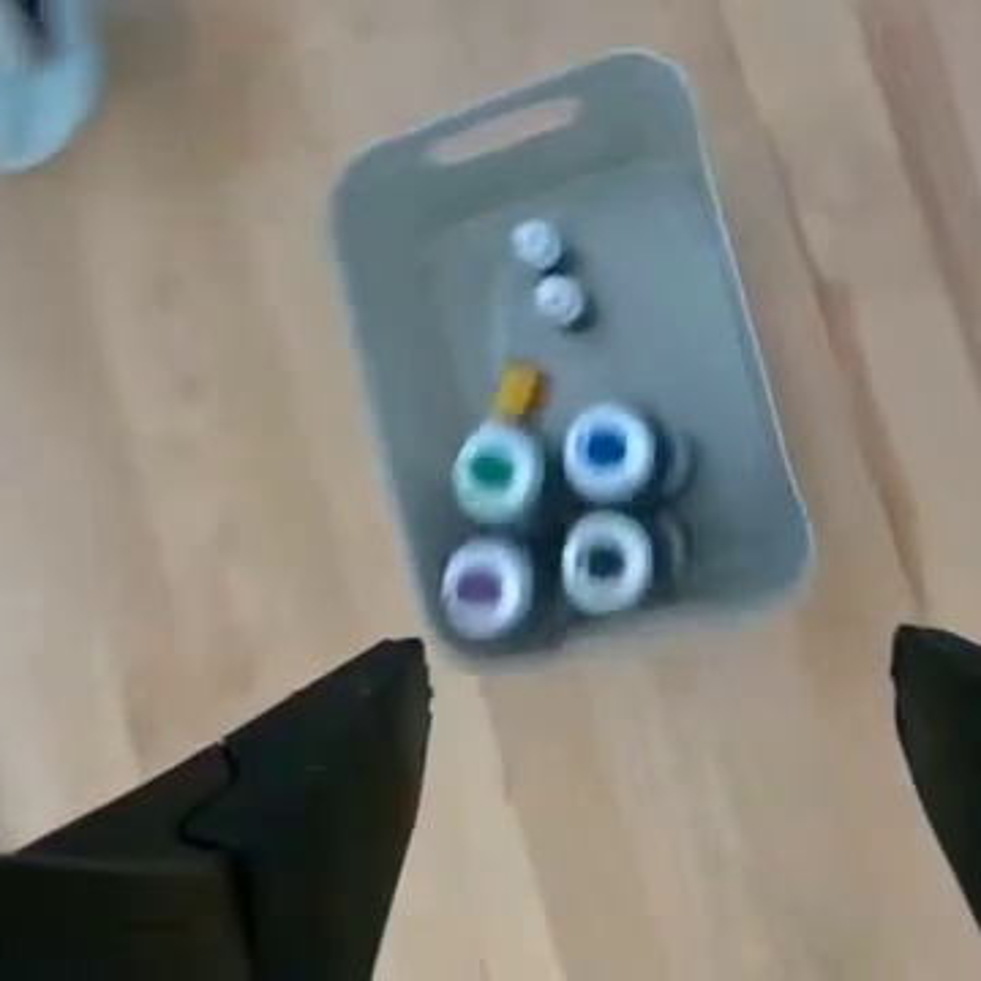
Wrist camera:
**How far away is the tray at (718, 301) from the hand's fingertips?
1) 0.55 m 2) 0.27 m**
2

